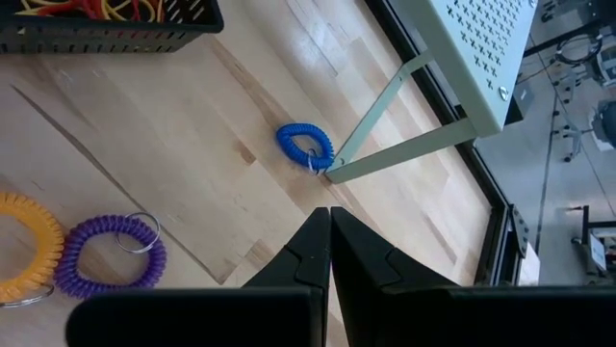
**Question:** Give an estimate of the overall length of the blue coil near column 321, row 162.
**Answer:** about 5.8 centimeters

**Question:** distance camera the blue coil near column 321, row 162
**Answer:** about 28.5 centimeters

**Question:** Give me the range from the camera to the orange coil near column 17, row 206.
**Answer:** about 15.6 centimeters

